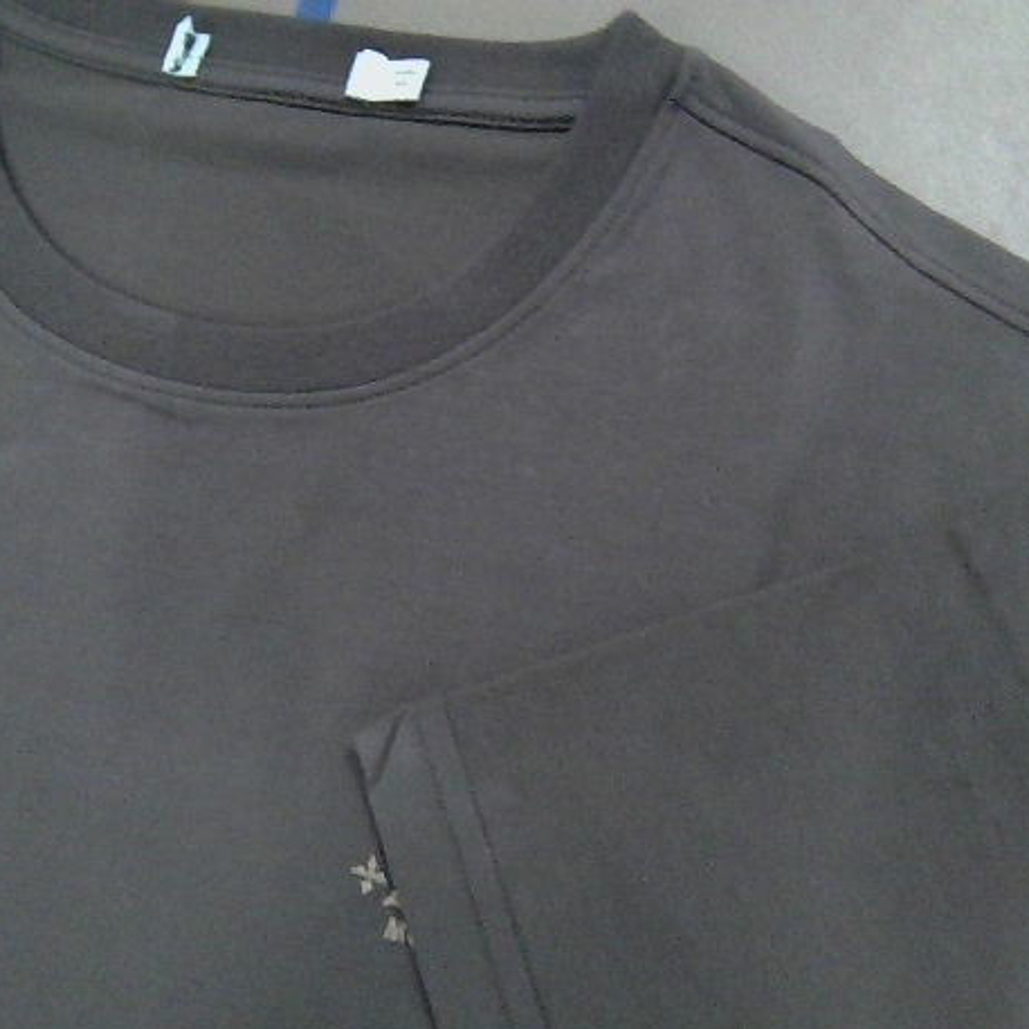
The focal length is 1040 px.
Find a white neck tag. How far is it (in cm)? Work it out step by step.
Position in the image: (376, 77)
Opposite edges: (350, 72), (420, 84)
Apparent span = √((420 - 350)² + (84 - 72)²) = 71 px
Real span ≈ 1.9 cm
Distance from the camera = focal length · real span / apparent span = 1040 · 1.9 / 71 = 27.8 cm
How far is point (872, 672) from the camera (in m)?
0.222
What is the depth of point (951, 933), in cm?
21.2
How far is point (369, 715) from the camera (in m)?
0.233
